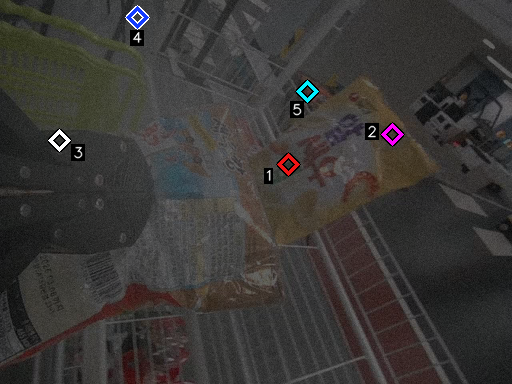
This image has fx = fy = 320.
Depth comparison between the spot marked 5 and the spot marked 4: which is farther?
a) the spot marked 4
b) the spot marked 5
a)
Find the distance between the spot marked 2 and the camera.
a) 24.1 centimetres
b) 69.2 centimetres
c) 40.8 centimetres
c)
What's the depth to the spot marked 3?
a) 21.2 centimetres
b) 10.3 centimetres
b)
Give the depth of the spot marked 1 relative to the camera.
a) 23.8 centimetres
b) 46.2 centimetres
b)
